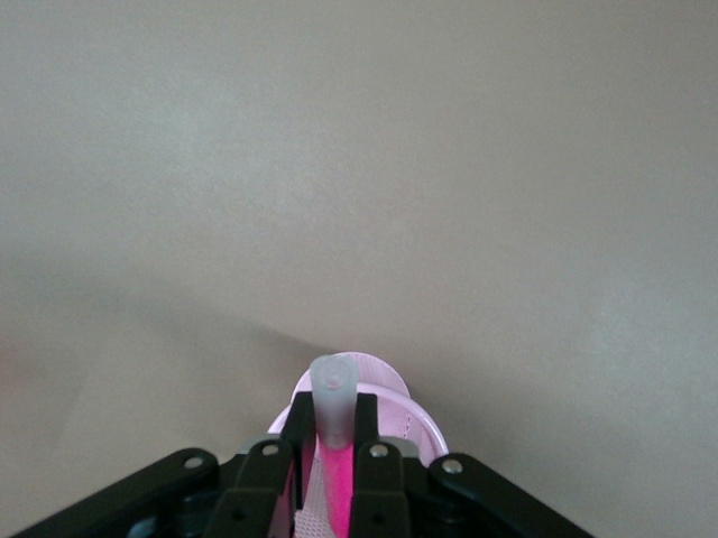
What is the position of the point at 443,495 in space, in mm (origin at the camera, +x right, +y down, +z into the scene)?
(20, 54, 105)

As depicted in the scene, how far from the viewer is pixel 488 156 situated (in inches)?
11.56

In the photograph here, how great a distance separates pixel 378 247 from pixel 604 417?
194mm

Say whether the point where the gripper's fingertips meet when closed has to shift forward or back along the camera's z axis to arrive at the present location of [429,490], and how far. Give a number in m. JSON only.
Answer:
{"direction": "back", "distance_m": 0.055}

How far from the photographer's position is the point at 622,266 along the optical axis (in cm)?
29.6

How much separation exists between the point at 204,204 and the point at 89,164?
8.1 cm

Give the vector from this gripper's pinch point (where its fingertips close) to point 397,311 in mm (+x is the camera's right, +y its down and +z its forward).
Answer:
(34, -37, 127)

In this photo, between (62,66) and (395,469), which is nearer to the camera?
(395,469)

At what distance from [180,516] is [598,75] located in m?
0.343

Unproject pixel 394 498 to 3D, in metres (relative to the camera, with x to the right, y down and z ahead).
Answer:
(0.007, 0.048, 0.092)

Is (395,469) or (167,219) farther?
(167,219)

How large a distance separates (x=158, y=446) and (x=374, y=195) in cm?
22.0

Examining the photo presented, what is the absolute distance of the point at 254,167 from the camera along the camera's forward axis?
0.948ft

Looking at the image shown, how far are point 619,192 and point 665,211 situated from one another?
35 millimetres

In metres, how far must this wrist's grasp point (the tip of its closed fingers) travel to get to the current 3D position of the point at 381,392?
0.069

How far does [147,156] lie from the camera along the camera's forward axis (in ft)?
0.941

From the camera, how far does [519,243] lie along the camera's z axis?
0.294 m

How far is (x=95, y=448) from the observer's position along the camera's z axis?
0.285 m

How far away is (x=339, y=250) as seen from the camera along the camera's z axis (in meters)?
0.290

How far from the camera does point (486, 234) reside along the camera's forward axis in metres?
0.293

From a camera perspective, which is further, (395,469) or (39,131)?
(39,131)

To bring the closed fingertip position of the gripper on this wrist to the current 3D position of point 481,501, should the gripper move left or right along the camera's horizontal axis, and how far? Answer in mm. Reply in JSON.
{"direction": "right", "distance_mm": 37}

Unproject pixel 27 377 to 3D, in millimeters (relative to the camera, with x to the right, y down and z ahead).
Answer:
(-220, 68, 283)

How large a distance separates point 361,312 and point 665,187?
0.226 meters

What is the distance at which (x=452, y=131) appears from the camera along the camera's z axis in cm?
29.3
